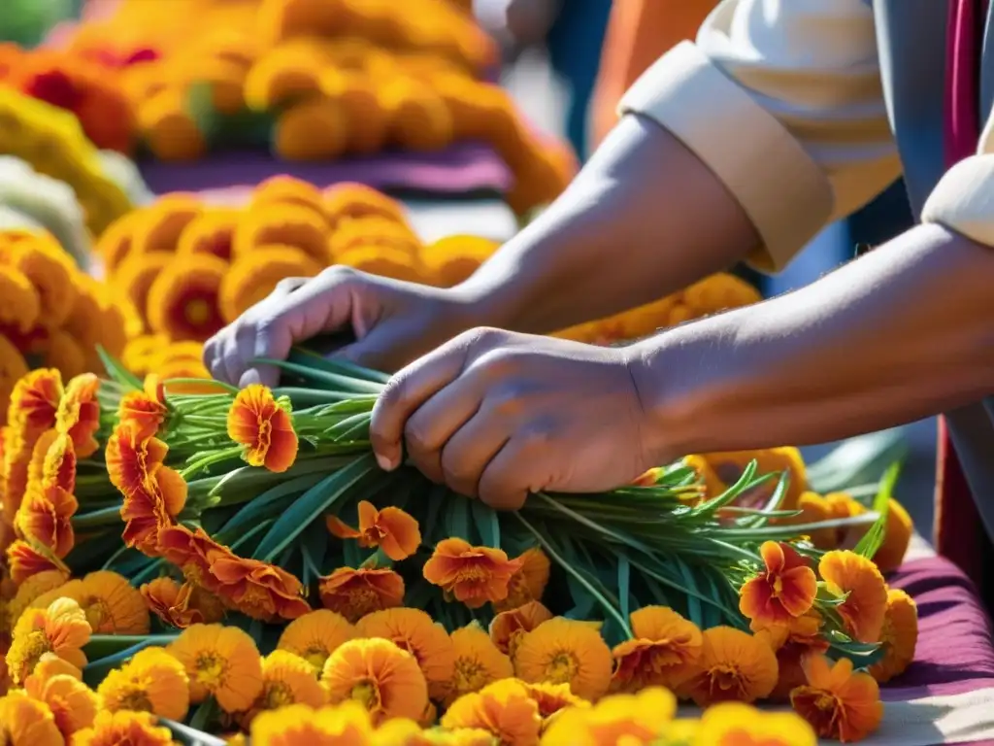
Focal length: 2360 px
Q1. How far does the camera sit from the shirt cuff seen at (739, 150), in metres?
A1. approx. 1.257 m

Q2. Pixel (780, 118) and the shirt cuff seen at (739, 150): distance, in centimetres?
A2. approx. 3.0 cm

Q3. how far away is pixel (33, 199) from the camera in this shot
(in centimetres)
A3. approx. 160.1 cm

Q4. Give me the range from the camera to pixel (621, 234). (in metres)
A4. approx. 1.250 m

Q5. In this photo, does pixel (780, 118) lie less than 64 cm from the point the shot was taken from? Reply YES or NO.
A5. NO

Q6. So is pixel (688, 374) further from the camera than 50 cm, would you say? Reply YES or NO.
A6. YES

